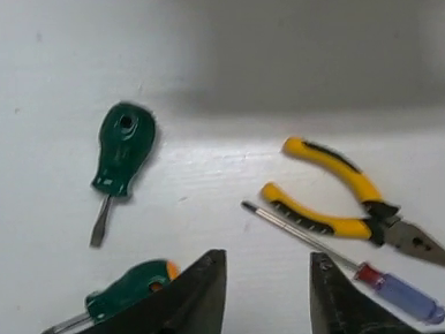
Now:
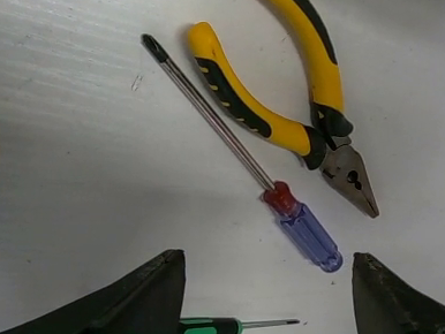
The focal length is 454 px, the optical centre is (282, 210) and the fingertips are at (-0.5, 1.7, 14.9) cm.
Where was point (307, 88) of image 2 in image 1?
[352, 195]
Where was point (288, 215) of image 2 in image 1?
[376, 285]
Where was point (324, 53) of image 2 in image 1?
[350, 170]
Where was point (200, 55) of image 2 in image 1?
[271, 200]
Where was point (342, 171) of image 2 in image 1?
[406, 240]
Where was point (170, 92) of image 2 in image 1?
[266, 227]
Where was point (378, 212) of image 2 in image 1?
out of view
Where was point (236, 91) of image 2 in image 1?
[299, 211]
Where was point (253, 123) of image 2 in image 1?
[319, 228]
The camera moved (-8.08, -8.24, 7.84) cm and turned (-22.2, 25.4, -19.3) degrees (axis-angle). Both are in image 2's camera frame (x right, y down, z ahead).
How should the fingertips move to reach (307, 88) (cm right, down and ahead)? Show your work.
In image 1: (352, 195)
Lens distortion: small
Without the rotation = (352, 195) rotated by (22.2, -25.4, 19.3) degrees = (179, -5)
Shift in x = 179 - 307 = -128 px
Pixels from centre = 179 - 282 = -103 px
Depth = (focal length * move right - pixels from centre * move ahead) / shift = (454 * (-8.08) - (-103) * 7.84) / (-128) = (-3668.32 - (-807.52)) / (-128) = -2860.8 / (-128) = 22.4 cm
Right of the camera = (x - centre x) * depth / focal length = (307 - 282) * 22.4 / 454 = 1.2 cm
Down from the camera = (y - centre y) * depth / focal length = (88 - 210) * 22.4 / 454 = -6.0 cm
From the fingertips = (right, down, depth) - fingertips = (1.2, -6.0, 22.4) - (-0.5, 1.7, 14.9) = (1.7, -7.7, 7.5) cm
Would the fingertips close on that exact spot? no
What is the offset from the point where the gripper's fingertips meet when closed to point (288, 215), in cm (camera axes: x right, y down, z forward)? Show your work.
In image 1: (376, 285)
Lens distortion: small
Without the rotation = (376, 285) rotated by (22.2, -25.4, 19.3) degrees = (172, 99)
Shift in x = 172 - 288 = -116 px
Pixels from centre = 172 - 282 = -110 px
Depth = (focal length * move right - pixels from centre * move ahead) / shift = (454 * (-8.08) - (-110) * 7.84) / (-116) = (-3668.32 - (-862.4)) / (-116) = -2805.92 / (-116) = 24.2 cm
Right of the camera = (x - centre x) * depth / focal length = (288 - 282) * 24.2 / 454 = 0.3 cm
Down from the camera = (y - centre y) * depth / focal length = (215 - 210) * 24.2 / 454 = 0.3 cm
From the fingertips = (right, down, depth) - fingertips = (0.3, 0.3, 24.2) - (-0.5, 1.7, 14.9) = (0.8, -1.4, 9.3) cm
Would the fingertips close on that exact spot? no
